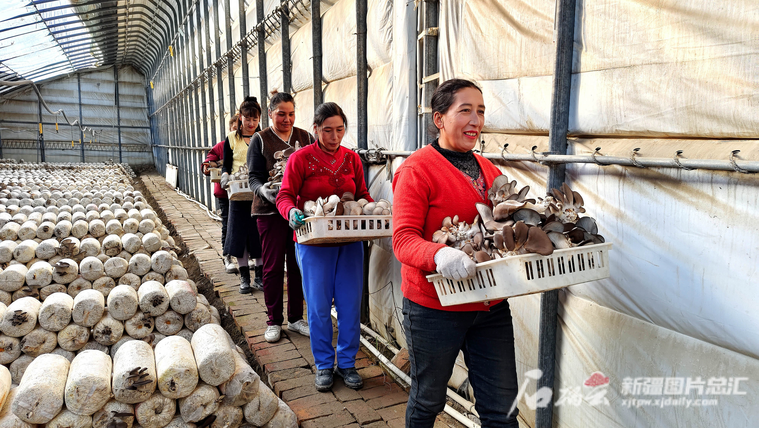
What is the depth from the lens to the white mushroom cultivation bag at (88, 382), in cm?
228.7
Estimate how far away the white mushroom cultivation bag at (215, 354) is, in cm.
251.0
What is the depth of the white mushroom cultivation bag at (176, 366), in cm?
242.8
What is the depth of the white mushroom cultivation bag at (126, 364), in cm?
237.5
